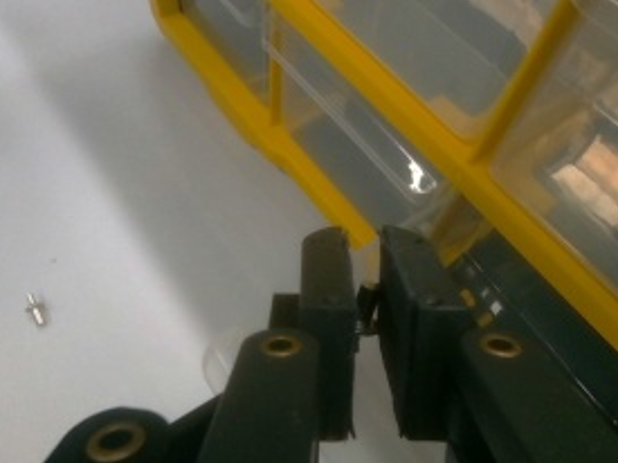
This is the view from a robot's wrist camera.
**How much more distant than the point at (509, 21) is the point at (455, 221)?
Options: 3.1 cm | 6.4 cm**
6.4 cm

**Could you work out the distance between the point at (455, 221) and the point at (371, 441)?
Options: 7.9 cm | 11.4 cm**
11.4 cm

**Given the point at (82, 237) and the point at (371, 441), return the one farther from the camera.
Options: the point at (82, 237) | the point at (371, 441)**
the point at (82, 237)

